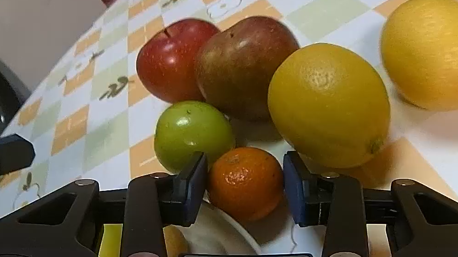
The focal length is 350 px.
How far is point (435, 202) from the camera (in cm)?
7.6
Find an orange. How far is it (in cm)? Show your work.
Position in the image: (244, 180)
Edges: (215, 161), (278, 203)
Size in the image = √((278 − 215)² + (203 − 161)²) = 76 px
Physical size ≈ 3.1 cm
Depth = focal length × physical size ÷ size in the image = 350 × 3.1 ÷ 76 = 14.3 cm
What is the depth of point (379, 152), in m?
0.165
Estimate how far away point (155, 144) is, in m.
0.200
